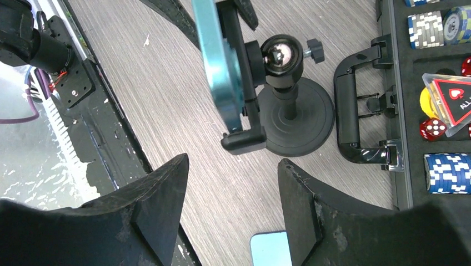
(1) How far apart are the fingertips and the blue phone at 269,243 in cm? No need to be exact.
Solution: 22 cm
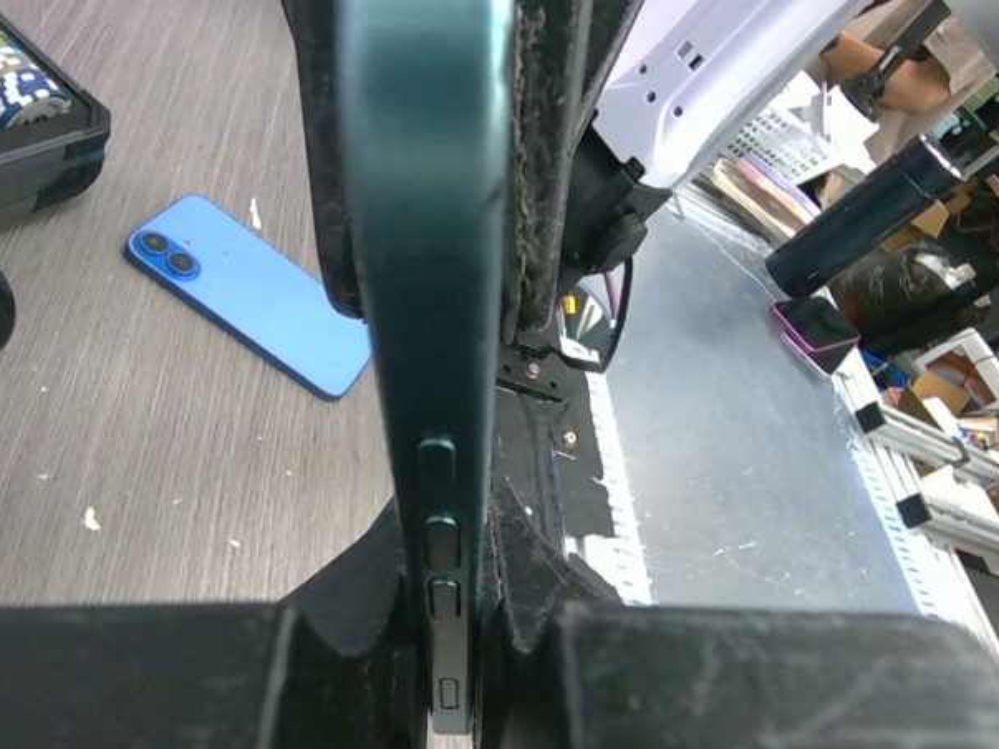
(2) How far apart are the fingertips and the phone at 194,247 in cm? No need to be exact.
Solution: 32 cm
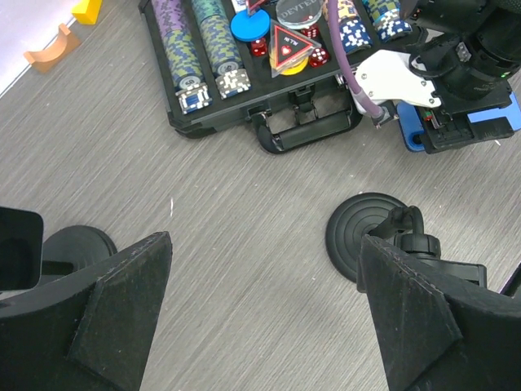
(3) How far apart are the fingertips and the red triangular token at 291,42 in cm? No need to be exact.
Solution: 36 cm
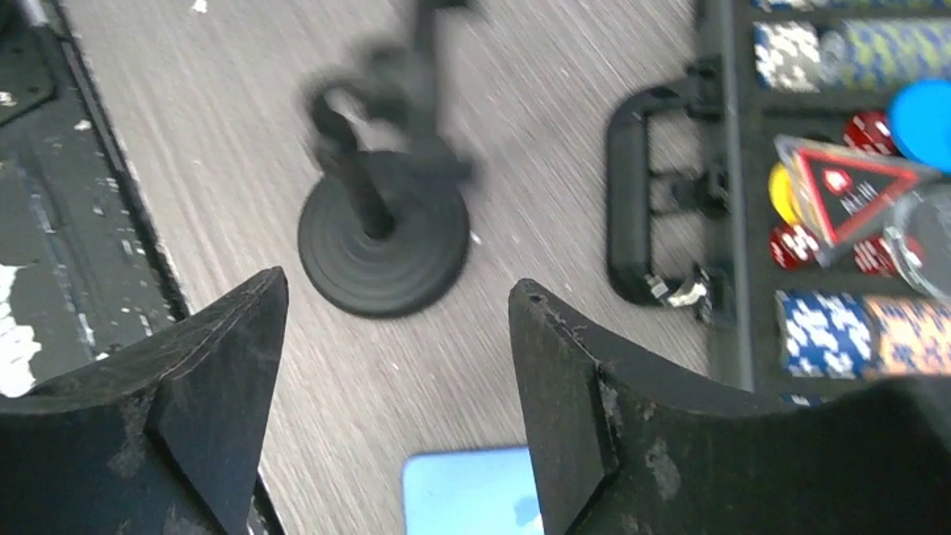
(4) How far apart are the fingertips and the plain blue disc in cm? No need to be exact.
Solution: 32 cm
